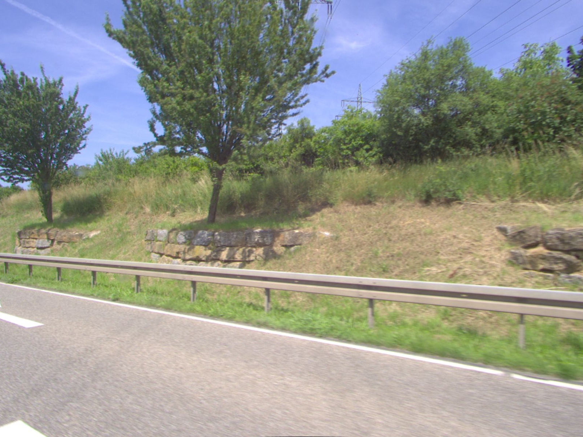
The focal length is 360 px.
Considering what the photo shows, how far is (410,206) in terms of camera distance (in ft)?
32.0

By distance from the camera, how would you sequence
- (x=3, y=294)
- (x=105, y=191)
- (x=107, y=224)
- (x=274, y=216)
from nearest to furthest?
(x=3, y=294) < (x=274, y=216) < (x=107, y=224) < (x=105, y=191)

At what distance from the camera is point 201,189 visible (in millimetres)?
15275

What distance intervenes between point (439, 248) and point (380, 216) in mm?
2217

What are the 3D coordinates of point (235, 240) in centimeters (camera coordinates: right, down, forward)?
(-159, 60, 1022)

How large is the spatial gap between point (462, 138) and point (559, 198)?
345 cm

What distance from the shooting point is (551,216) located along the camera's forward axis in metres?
7.48

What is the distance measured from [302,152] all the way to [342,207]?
181 inches

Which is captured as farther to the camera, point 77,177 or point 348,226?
point 77,177

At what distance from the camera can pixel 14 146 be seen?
15522 millimetres

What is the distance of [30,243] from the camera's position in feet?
56.4

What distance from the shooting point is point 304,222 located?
1078 cm

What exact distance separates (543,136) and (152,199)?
589 inches

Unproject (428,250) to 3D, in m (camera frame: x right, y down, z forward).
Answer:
(3.11, 0.70, 8.01)

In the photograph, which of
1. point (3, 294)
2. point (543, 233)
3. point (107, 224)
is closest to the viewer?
point (543, 233)

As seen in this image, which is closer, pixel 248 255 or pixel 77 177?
pixel 248 255

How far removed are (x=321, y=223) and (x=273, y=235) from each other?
151 cm

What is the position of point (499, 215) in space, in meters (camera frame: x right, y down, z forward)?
(4.91, -0.06, 8.29)

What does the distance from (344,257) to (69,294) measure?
679 centimetres

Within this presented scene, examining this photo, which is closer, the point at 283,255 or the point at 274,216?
the point at 283,255

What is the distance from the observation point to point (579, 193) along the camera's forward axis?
7729 millimetres

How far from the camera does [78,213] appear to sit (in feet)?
63.9

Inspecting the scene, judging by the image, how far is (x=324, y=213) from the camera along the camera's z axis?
36.1 ft
